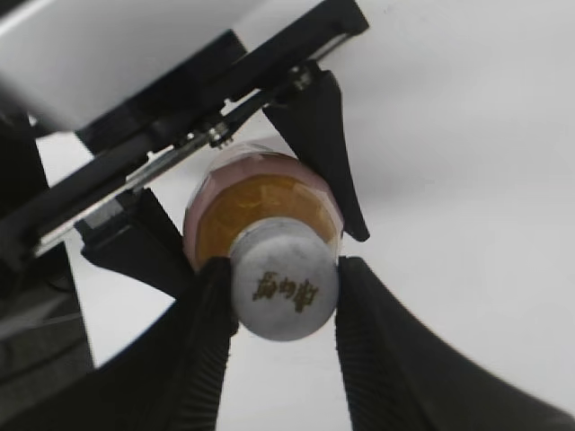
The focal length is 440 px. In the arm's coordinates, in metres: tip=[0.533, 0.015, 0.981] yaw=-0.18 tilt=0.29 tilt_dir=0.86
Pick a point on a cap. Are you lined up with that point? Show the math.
Cap: pixel (283, 289)
Spot straight below the gripper: (285, 291)
Offset right in the image ≈ -0.002 m
Offset up in the image ≈ 0.003 m
Image right, in the arm's axes = (cos(yaw), sin(yaw)) = (cos(-0.18), sin(-0.18)) = (0.984, -0.179)
Image up, in the arm's axes = (-sin(yaw), cos(yaw)) = (0.179, 0.984)
Move = offset right × image right + offset up × image up = -0.002 × (0.984, -0.179) + 0.003 × (0.179, 0.984) = (-0.001, 0.003) m
Target = tip + move = (0.533, 0.015) + (-0.001, 0.003) = (0.532, 0.018) m
Distance to move = √((-0.001)² + 0.003²) = 0.003 m
Lined up (within 0.02 m)? 0.003 < 0.02, so yes
